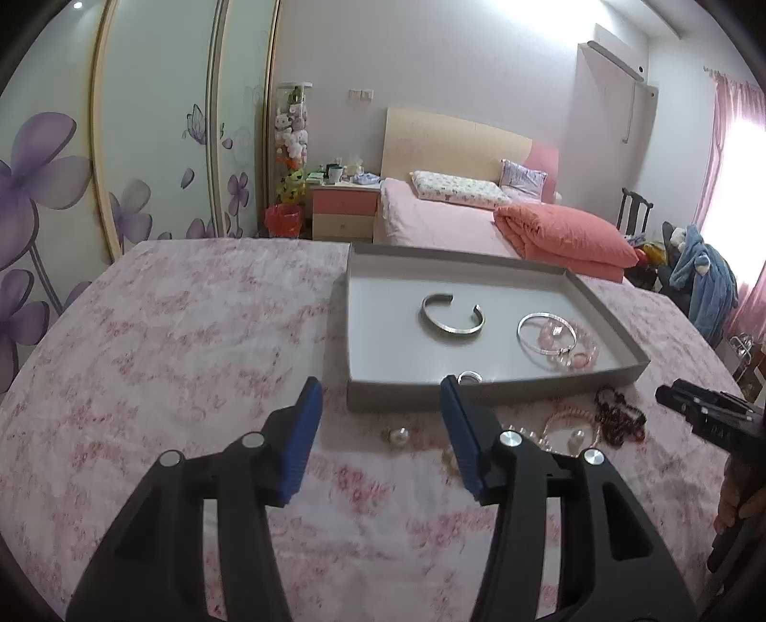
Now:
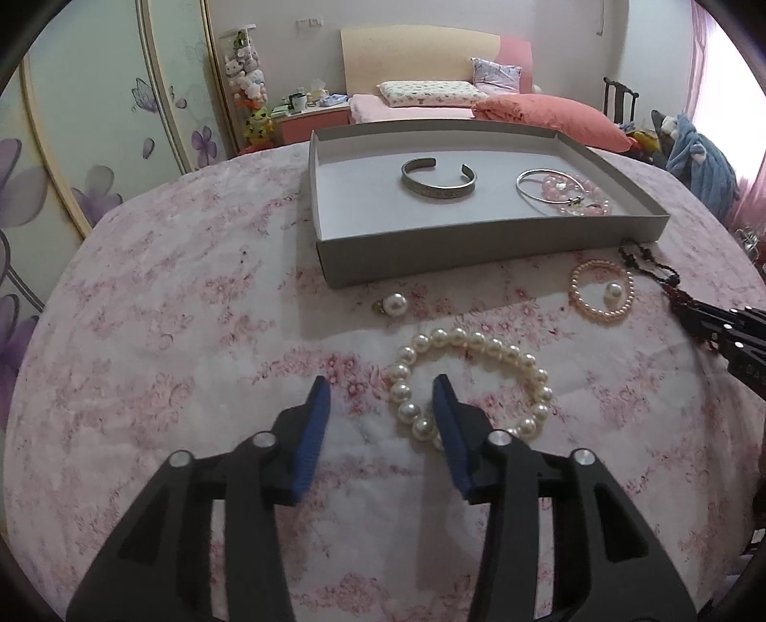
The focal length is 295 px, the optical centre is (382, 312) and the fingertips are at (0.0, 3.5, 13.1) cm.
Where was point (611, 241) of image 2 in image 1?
[589, 389]
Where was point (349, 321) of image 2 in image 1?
[360, 442]
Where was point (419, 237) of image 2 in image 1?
[428, 391]
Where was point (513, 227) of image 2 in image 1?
[503, 388]
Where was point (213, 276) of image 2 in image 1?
[247, 368]
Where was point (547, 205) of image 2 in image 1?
[540, 354]
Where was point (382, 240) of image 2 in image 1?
[398, 388]
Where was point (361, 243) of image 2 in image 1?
[382, 388]
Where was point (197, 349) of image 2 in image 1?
[228, 431]
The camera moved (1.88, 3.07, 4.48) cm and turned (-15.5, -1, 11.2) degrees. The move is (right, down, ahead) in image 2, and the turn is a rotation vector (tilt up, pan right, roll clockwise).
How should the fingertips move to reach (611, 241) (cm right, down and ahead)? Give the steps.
Same point in image 1: (589, 389)
Lens distortion: too large to triangulate
Depth by eye ≈ 18.2 cm
Right of the camera ≈ 18.8 cm
Down from the camera ≈ -5.8 cm
Offset = (right, down, depth) - fingertips = (18.8, -5.8, 18.2) - (0.0, 3.5, 13.1) = (18.8, -9.3, 5.1) cm
Between the fingers? no
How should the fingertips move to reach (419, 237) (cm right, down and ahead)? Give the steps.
Same point in image 1: (428, 391)
Lens distortion: small
With the camera's turn undone = (428, 391) rotated by (15.5, 1, -11.2) degrees = (438, 299)
Disparity in y = 299 - 237 = 62 px
Pixels from centre = 299 - 312 = -13 px
Depth = (focal length * move down - pixels from centre * move ahead) / disparity = (295 * 3.07 - (-13) * 4.48) / 62 = (905.65 - (-58.24)) / 62 = 963.89 / 62 = 15.5 cm
Right of the camera = (x - centre x) * depth / focal length = (419 - 382) * 15.5 / 295 = 1.9 cm
Down from the camera = (y - centre y) * depth / focal length = (237 - 312) * 15.5 / 295 = -3.9 cm
Offset = (right, down, depth) - fingertips = (1.9, -3.9, 15.5) - (0.0, 3.5, 13.1) = (1.9, -7.4, 2.4) cm
Between the fingers? no
